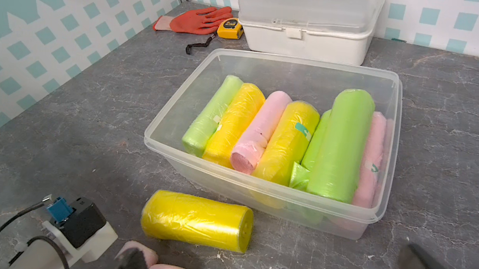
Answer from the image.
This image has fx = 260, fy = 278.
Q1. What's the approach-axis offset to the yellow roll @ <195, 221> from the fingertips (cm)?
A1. 15.8 centimetres

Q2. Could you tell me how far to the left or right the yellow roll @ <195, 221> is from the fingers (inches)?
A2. 3.5 inches to the left

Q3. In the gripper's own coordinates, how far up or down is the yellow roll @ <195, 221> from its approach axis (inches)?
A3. 5.7 inches down

